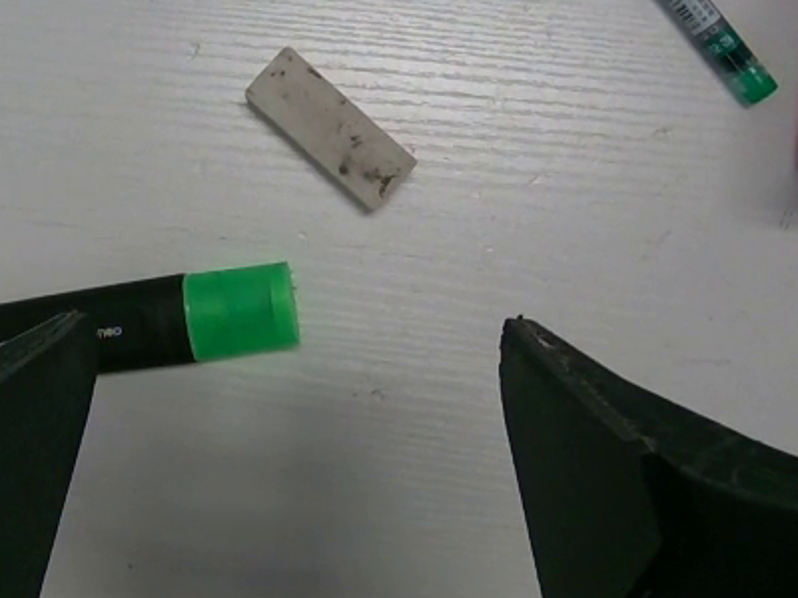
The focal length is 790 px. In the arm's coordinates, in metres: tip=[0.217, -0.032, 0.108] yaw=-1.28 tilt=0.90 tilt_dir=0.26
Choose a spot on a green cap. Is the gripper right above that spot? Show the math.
Green cap: at (242, 309)
Spot straight below the gripper: (295, 307)
Error right in the picture ≈ -0.016 m
Error up in the picture ≈ 0.000 m
Picture right, in the arm's axes = (cos(yaw), sin(yaw)) = (cos(-1.28), sin(-1.28)) = (0.287, -0.958)
Picture up, in the arm's axes = (-sin(yaw), cos(yaw)) = (0.958, 0.287)
Move = error right × picture right + error up × picture up = -0.016 × (0.287, -0.958) + 0.000 × (0.958, 0.287) = (-0.005, 0.015) m
Target = tip + move = (0.217, -0.032) + (-0.005, 0.015) = (0.212, -0.017) m
Distance to move = √((-0.005)² + 0.015²) = 0.016 m
Lined up (within 0.02 m)? 0.016 < 0.02, so yes
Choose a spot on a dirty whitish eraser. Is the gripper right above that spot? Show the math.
Dirty whitish eraser: at (290, 94)
Spot straight below the gripper: (295, 307)
Error right in the picture ≈ -0.002 m
Error up in the picture ≈ 0.064 m
Picture right, in the arm's axes = (cos(yaw), sin(yaw)) = (cos(-1.28), sin(-1.28)) = (0.287, -0.958)
Picture up, in the arm's axes = (-sin(yaw), cos(yaw)) = (0.958, 0.287)
Move = error right × picture right + error up × picture up = -0.002 × (0.287, -0.958) + 0.064 × (0.958, 0.287) = (0.061, 0.020) m
Target = tip + move = (0.217, -0.032) + (0.061, 0.020) = (0.278, -0.012) m
Distance to move = √(0.061² + 0.020²) = 0.064 m
Lined up (within 0.02 m)? 0.064 ≥ 0.02, so no
